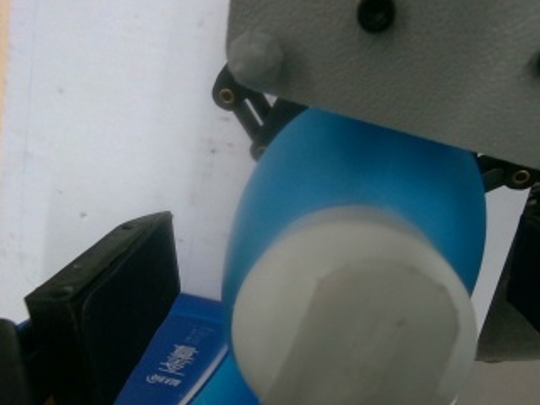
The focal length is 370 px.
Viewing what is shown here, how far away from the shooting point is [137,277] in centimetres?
9.8

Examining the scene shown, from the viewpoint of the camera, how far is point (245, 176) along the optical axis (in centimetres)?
35.2

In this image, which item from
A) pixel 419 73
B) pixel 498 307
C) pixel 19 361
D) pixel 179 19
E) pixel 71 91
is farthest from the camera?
pixel 498 307

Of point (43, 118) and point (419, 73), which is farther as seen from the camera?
point (43, 118)

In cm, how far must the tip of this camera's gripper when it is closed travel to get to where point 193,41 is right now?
28.7

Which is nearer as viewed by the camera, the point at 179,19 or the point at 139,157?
the point at 179,19

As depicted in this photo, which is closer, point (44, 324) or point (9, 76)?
point (44, 324)

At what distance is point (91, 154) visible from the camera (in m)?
0.371

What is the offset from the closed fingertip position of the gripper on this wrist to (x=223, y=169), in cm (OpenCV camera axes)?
(-6.3, -3.9, 24.2)

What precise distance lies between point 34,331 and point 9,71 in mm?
382

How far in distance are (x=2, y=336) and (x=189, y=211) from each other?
11.57 inches

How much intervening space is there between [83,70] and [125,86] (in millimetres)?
43

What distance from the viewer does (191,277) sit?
1.241 feet

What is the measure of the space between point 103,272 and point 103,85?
0.319 m

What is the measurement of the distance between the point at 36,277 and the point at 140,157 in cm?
17.5

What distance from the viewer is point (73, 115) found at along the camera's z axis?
1.205ft

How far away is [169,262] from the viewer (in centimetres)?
11.7

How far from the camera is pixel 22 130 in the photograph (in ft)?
1.240

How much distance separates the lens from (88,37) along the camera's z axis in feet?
1.154

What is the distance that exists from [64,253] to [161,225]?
0.336 metres

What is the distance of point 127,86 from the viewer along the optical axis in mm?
354

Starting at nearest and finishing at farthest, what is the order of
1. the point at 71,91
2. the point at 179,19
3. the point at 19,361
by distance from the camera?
the point at 19,361 < the point at 179,19 < the point at 71,91

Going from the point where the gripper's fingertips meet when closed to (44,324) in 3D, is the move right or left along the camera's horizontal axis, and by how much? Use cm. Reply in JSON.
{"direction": "left", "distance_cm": 6.5}

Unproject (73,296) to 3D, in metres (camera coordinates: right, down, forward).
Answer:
(-0.039, 0.019, 0.077)

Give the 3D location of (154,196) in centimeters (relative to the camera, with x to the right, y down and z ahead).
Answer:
(-11.1, -0.6, 36.9)

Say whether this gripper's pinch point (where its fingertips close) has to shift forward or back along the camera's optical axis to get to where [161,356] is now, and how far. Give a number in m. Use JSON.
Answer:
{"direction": "forward", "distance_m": 0.169}

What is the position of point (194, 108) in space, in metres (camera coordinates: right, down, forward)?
(-0.069, -0.087, 0.348)
